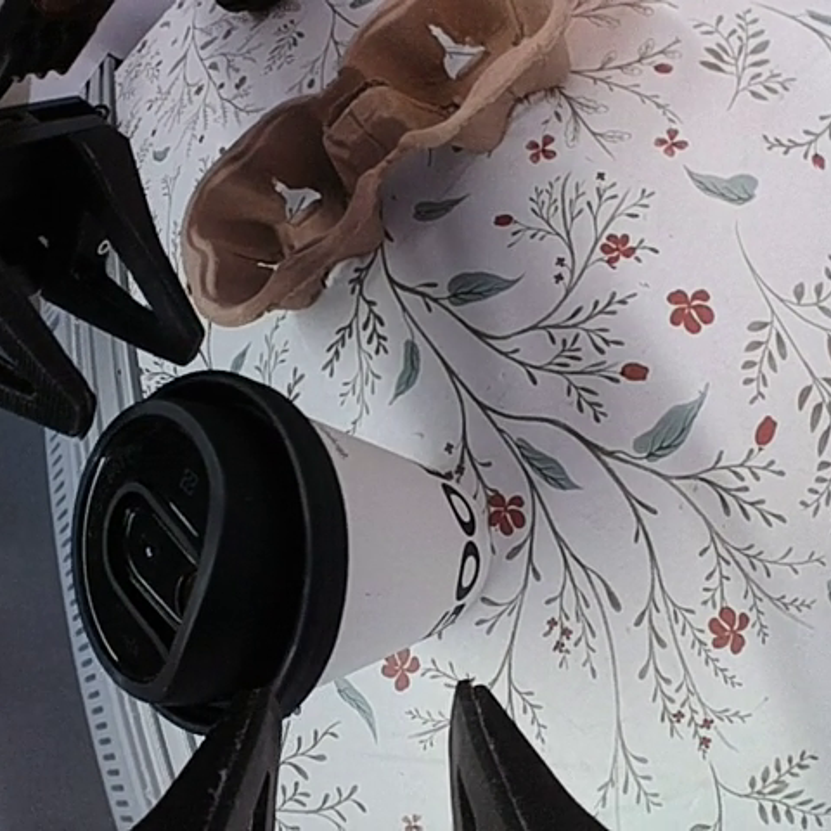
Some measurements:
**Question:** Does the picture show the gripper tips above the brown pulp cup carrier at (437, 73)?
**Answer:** No.

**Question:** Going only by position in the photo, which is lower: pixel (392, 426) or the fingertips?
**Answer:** The fingertips.

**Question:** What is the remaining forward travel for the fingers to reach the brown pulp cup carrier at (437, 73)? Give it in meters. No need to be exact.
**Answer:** 0.23 meters.

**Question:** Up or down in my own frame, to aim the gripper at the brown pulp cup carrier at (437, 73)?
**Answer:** Up.

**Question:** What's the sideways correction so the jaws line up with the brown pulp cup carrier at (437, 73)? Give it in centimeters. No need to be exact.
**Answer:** Right: 4 centimeters.

